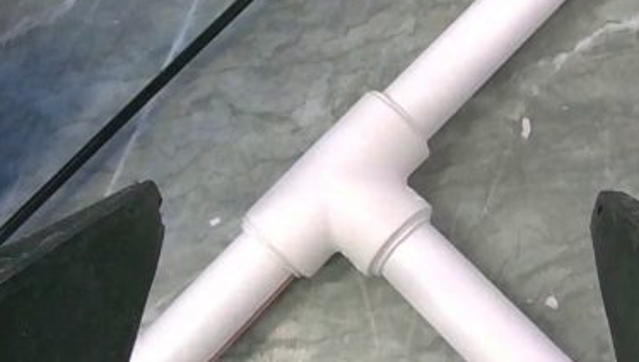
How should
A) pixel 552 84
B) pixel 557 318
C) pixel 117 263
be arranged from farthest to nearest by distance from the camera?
pixel 552 84 → pixel 557 318 → pixel 117 263

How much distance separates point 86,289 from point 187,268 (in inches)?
7.26

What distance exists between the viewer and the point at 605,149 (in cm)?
27.9

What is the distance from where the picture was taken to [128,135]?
32.4cm

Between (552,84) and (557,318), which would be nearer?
(557,318)

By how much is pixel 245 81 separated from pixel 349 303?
0.10 metres

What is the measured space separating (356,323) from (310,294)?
0.02 meters

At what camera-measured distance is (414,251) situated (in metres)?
0.26

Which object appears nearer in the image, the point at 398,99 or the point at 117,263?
the point at 117,263

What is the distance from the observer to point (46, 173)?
0.33m

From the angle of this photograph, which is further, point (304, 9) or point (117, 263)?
point (304, 9)

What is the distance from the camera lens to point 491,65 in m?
0.28

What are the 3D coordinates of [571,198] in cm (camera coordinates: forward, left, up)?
(27.7, -9.7, -0.7)

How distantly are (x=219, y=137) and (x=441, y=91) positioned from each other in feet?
0.32

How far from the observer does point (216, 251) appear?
303 mm

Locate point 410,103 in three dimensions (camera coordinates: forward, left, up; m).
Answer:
(0.270, -0.034, 0.029)

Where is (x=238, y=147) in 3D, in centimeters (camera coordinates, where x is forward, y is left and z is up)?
(31.2, 3.3, 1.4)

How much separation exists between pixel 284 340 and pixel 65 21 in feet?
0.58

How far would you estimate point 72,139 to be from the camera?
330mm

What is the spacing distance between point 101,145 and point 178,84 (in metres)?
0.04

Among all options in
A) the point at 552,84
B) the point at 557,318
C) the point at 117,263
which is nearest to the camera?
the point at 117,263

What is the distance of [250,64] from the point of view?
0.32 meters

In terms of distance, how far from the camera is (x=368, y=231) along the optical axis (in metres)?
0.26
